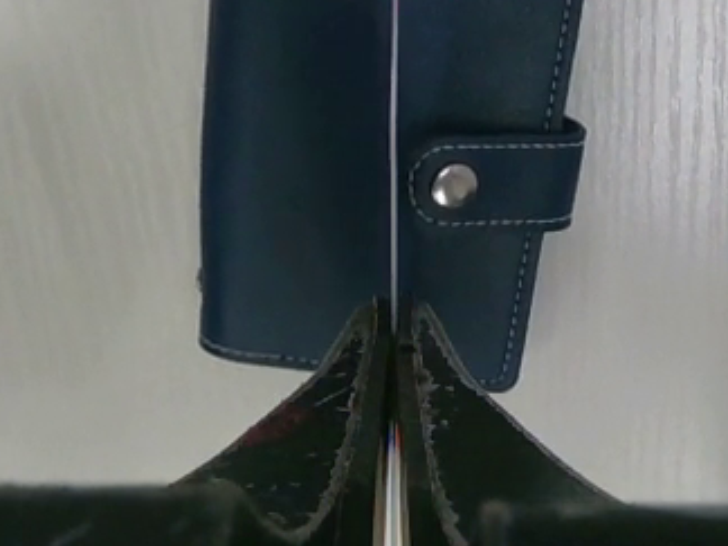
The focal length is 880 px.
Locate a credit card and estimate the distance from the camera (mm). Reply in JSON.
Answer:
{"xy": [394, 142], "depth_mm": 182}

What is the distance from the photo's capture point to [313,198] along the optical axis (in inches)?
7.45

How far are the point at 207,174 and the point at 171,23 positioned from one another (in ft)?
0.12

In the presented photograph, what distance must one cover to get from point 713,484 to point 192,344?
138mm

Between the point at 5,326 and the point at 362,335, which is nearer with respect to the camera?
the point at 362,335

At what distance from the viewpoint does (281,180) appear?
0.620 feet

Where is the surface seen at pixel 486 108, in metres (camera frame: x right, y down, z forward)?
(0.025, -0.034, 0.177)

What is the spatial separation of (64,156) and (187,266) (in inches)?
1.53

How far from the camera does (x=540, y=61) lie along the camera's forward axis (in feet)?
0.57

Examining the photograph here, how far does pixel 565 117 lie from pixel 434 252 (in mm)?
40

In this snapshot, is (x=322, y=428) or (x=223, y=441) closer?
(x=322, y=428)

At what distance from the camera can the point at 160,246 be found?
0.712ft

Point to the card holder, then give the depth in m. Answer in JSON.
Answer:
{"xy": [306, 129], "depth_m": 0.184}

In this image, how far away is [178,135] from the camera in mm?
206

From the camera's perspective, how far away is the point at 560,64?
0.17 metres

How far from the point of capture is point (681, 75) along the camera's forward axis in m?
0.19

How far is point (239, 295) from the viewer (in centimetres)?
20.1

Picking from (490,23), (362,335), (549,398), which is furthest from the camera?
(549,398)

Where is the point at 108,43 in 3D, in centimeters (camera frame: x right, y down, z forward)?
(-5.8, -5.2, 19.9)
